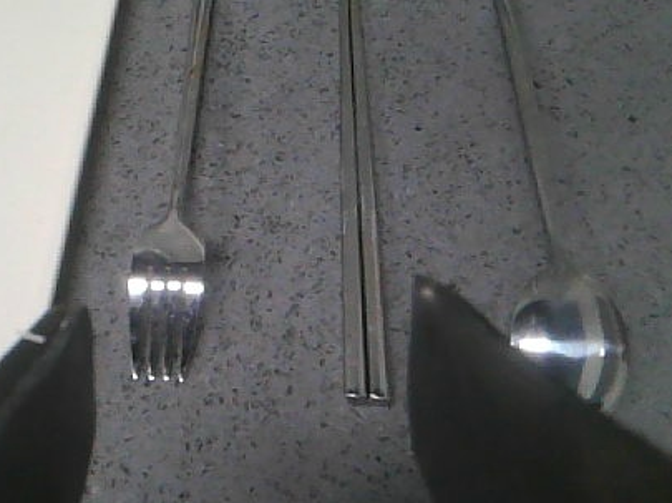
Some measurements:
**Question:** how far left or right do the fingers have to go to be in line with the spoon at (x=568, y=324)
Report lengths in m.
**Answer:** right by 0.103 m

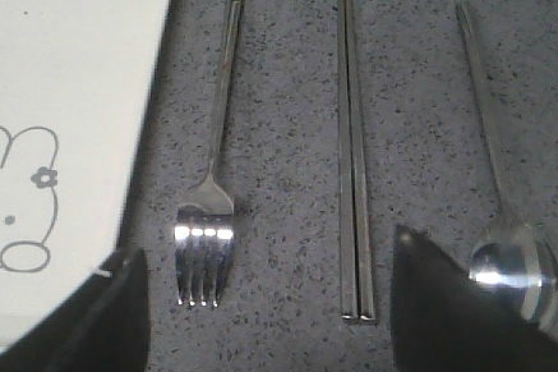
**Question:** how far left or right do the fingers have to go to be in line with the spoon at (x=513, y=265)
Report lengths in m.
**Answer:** right by 0.102 m

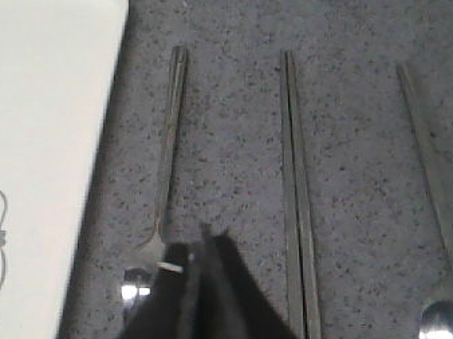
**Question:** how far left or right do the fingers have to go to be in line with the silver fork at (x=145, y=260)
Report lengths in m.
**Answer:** left by 0.024 m

